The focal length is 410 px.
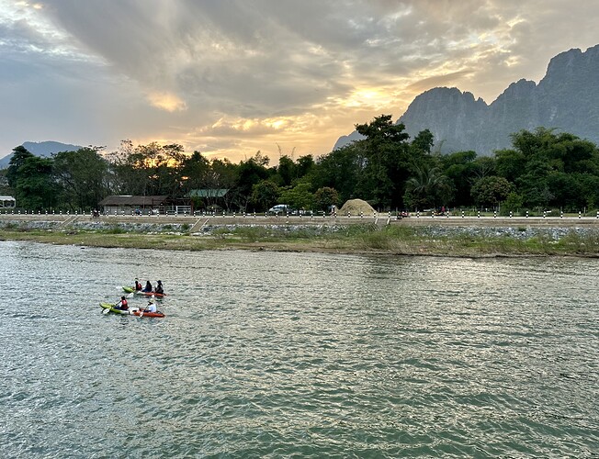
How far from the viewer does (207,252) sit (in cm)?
4641

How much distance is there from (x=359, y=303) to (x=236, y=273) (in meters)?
13.0

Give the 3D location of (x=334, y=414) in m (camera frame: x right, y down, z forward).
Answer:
(1.06, 5.52, 12.27)

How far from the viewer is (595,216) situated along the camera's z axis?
181 feet

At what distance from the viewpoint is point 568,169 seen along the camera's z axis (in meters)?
78.2

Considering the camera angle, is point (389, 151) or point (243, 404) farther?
point (389, 151)

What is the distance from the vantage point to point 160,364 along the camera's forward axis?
1555 cm

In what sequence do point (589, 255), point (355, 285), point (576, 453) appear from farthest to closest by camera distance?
point (589, 255), point (355, 285), point (576, 453)

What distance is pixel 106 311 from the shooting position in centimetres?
2241

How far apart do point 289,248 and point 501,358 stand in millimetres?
33433

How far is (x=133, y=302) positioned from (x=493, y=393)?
20209mm

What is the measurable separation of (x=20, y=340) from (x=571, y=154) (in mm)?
91223

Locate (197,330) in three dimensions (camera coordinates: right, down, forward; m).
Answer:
(-4.88, 4.79, 19.58)

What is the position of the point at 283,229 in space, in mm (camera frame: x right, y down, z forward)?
(-2353, 67, 60156)

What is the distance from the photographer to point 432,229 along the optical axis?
53625 mm

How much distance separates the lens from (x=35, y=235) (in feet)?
213

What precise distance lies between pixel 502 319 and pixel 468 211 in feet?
184

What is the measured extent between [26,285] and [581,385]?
33273 millimetres

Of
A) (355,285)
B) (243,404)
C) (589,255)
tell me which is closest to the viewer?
(243,404)

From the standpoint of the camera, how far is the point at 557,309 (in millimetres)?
22656

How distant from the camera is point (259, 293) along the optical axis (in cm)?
2683

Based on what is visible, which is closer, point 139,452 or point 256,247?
point 139,452

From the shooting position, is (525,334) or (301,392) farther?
(525,334)
